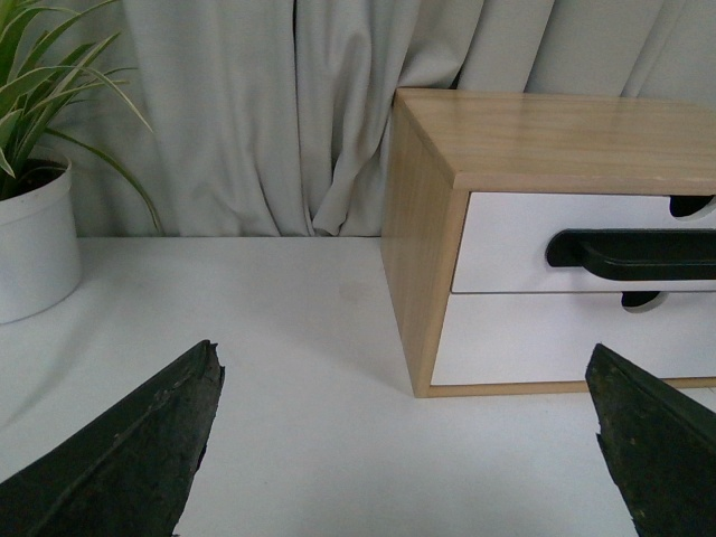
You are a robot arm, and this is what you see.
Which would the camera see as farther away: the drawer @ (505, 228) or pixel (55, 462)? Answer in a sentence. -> It would be the drawer @ (505, 228).
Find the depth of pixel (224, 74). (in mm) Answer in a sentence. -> It's about 470 mm away.
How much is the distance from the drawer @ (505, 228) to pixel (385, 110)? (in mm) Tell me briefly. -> approx 254 mm
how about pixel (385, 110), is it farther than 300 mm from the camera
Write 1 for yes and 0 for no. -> 1
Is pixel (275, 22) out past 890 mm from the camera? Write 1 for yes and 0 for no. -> 0
